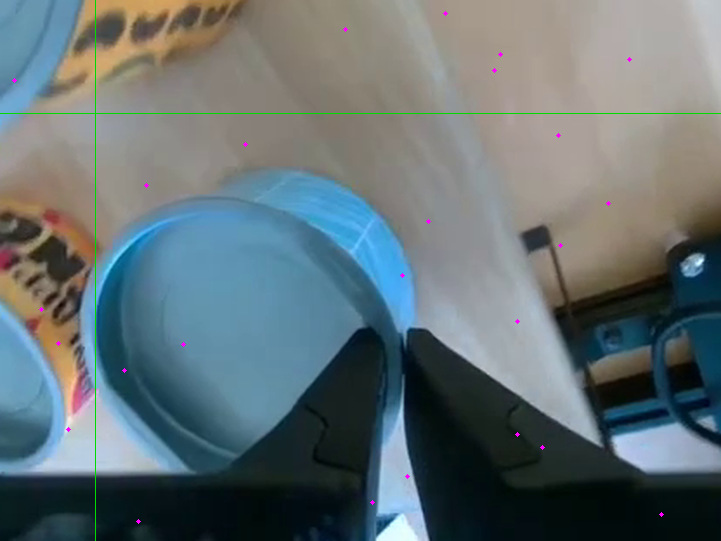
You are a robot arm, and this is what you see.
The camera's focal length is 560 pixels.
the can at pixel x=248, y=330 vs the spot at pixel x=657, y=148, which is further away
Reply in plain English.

It would be the spot at pixel x=657, y=148.

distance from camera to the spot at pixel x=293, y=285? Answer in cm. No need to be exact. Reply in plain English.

Its depth is about 11 centimeters.

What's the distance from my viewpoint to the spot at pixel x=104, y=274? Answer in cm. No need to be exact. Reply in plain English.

Approximately 11 centimeters.

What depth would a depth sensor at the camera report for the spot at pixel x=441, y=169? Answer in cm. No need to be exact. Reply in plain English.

Roughly 12 centimeters.

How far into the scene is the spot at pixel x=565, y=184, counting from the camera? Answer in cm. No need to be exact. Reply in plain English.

27 centimeters from the camera.

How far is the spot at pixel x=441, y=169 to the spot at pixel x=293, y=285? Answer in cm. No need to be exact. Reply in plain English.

My estimate is 4 centimeters.

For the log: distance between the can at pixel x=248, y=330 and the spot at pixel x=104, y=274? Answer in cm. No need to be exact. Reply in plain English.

approx 3 centimeters

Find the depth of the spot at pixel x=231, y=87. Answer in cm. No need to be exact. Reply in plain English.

12 centimeters from the camera.

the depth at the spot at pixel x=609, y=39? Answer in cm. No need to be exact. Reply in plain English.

That's 23 centimeters.

